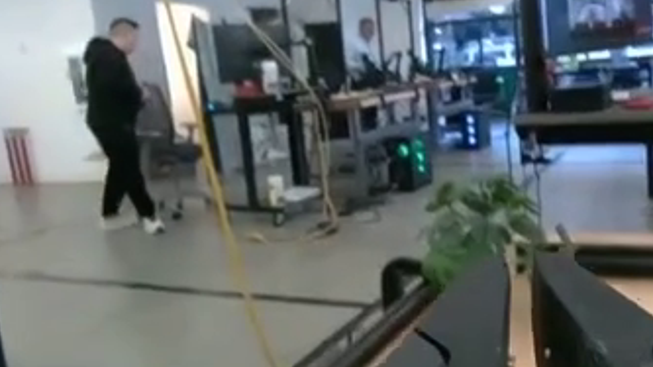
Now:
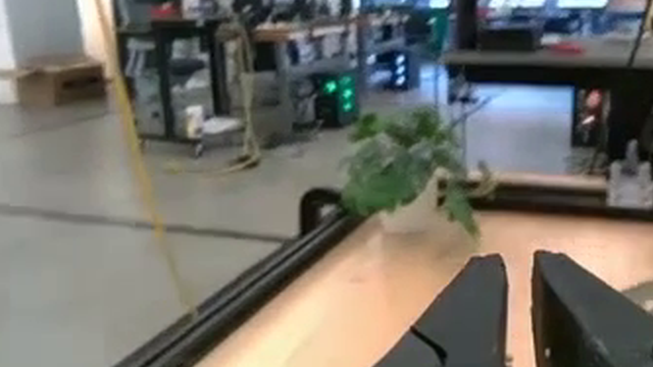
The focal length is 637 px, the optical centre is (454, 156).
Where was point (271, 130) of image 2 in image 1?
[348, 196]
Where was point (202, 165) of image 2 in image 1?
[285, 234]
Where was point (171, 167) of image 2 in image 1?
[256, 236]
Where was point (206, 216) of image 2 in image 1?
[290, 283]
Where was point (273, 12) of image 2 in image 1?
[346, 82]
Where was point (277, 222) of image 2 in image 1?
[358, 288]
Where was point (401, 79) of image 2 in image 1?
[472, 139]
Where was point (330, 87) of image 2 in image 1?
[403, 151]
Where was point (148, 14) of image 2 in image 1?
[231, 93]
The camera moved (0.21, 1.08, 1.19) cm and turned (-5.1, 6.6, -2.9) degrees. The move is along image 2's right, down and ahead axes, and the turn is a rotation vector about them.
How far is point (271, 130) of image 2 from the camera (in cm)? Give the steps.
In image 1: (348, 196)
Lens distortion: small
Corrected for the turn = (348, 196) rotated by (5.1, -6.6, 2.9) degrees = (270, 132)
Disparity in y = 132 - 130 = 2 px, too small to triangulate
Depth ~ 399.9 cm
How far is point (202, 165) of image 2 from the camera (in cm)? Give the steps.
In image 1: (285, 234)
Lens distortion: small
Corrected for the turn = (285, 234) rotated by (5.1, -6.6, 2.9) degrees = (203, 168)
Disparity in y = 168 - 165 = 3 px, too small to triangulate
Depth ~ 364.9 cm
